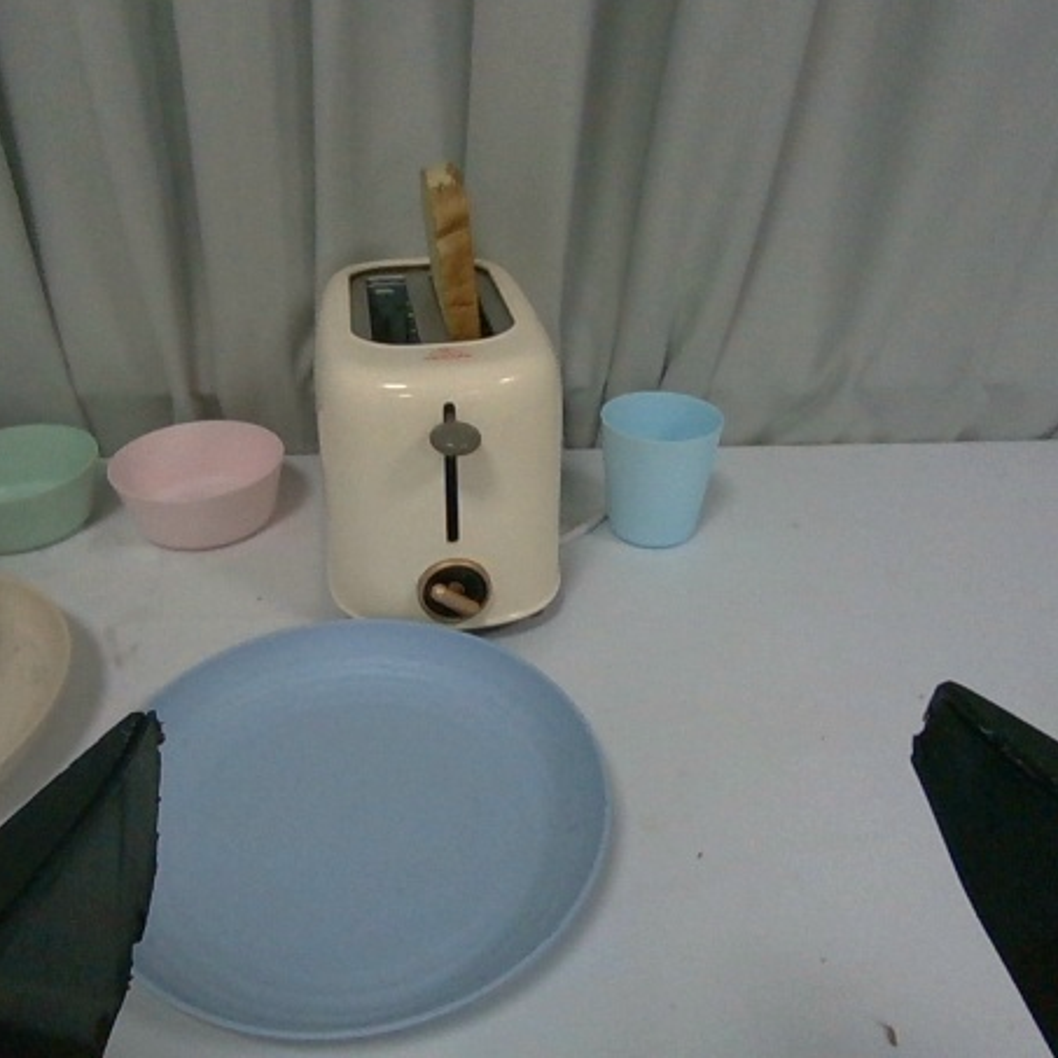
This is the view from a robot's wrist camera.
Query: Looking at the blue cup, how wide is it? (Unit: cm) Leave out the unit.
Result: 6.4
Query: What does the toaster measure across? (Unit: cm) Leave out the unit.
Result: 12.4
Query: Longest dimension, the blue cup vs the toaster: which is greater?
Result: toaster
